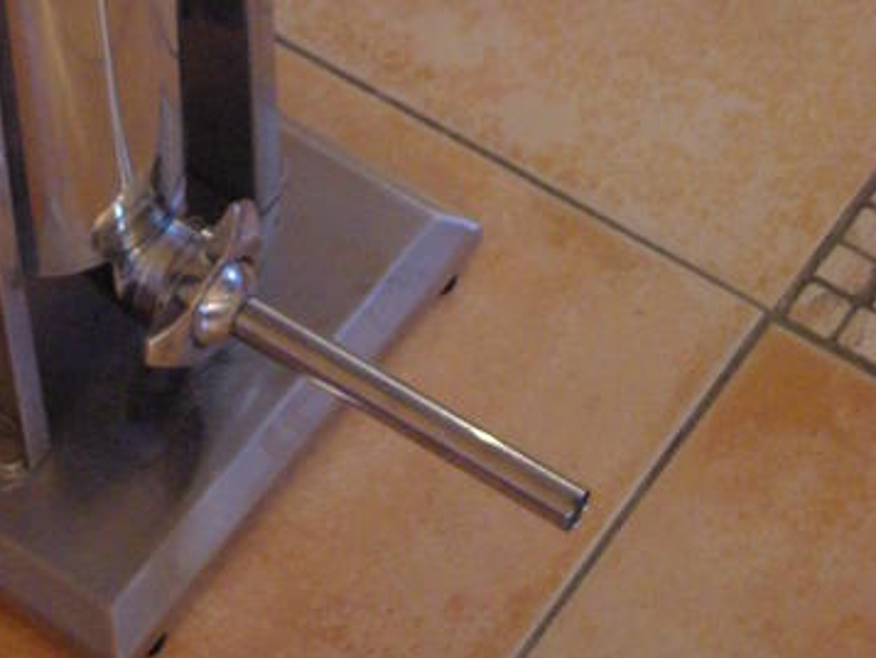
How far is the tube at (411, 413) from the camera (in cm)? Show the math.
Edges: (237, 312), (581, 514)
Real span ≈ 18.2 cm
Span in the image = √((581 − 237)² + (514 − 312)²) = 399 px
Focal length ≈ 3490 px
Depth = focal length × real span / span in the image = 3490 × 18.2 / 399 = 159.2 cm
